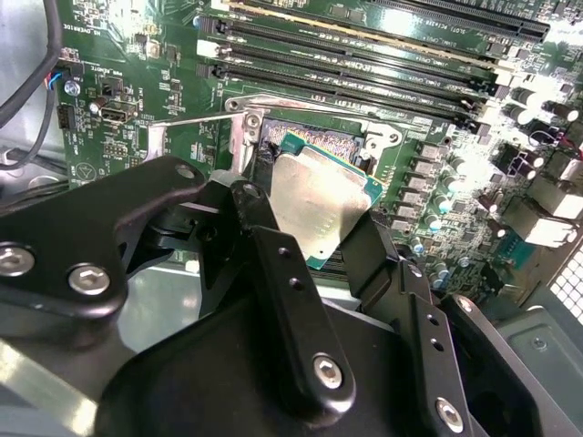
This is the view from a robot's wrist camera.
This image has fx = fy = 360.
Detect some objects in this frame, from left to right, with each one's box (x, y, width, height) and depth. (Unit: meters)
green motherboard: [58, 0, 525, 297]; 0.199 m
black RAM slot: [213, 64, 254, 59]; 0.186 m
black RAM slot: [231, 31, 241, 57]; 0.190 m
black RAM slot: [367, 0, 183, 44]; 0.172 m
silver capacitor: [409, 237, 15, 17]; 0.243 m
silver capacitor: [424, 214, 18, 18]; 0.232 m
silver capacitor: [428, 273, 16, 16]; 0.259 m
silver capacitor: [432, 262, 17, 17]; 0.256 m
silver capacitor: [442, 175, 20, 18]; 0.217 m
silver capacitor: [450, 158, 21, 18]; 0.211 m
silver capacitor: [508, 106, 28, 20]; 0.196 m
silver capacitor: [517, 89, 28, 21]; 0.193 m

